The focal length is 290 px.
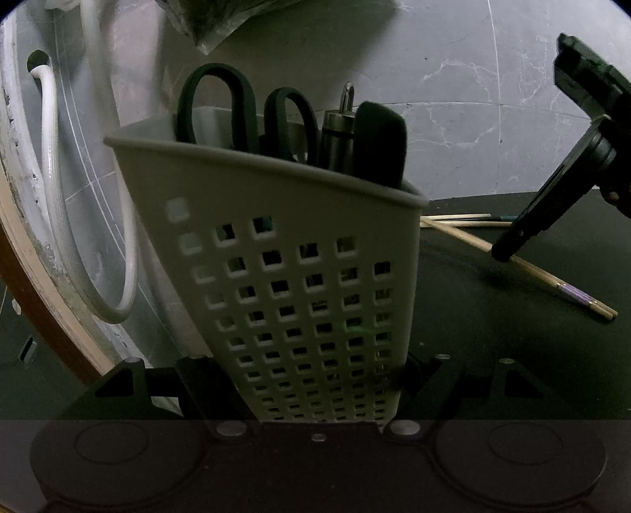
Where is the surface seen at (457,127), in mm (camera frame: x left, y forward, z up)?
(-186, 343, 208)

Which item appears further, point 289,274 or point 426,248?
point 426,248

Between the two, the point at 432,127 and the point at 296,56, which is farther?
the point at 432,127

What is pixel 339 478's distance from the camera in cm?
4.6

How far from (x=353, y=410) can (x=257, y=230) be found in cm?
8.6

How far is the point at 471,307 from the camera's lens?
0.24 meters

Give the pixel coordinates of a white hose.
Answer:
(55, 189)

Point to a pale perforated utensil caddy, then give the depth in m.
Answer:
(299,276), 0.080 m

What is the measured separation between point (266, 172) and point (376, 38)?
0.33 meters

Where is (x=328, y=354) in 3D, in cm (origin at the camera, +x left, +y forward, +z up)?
(-0.2, 9.9, -2.6)

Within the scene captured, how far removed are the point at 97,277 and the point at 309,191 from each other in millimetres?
424

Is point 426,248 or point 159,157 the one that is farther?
point 426,248

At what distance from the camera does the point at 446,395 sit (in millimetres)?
73

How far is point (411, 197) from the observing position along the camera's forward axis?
6.9 cm

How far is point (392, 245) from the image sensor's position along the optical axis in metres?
0.08

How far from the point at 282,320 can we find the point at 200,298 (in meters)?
0.03

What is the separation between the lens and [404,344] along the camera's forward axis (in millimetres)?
100

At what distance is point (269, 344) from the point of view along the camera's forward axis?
0.306 feet

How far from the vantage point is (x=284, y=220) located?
70mm

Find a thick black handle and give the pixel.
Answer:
[378,142]
